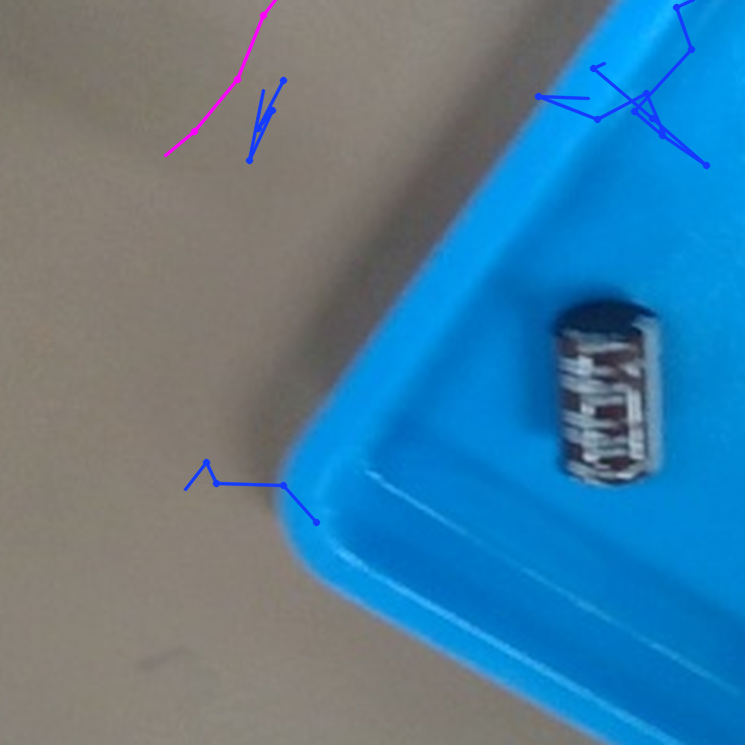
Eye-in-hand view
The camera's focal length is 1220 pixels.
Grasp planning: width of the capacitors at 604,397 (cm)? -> 2.8cm
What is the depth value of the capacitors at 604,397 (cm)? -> 33.5cm
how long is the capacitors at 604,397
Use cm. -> 5.2cm
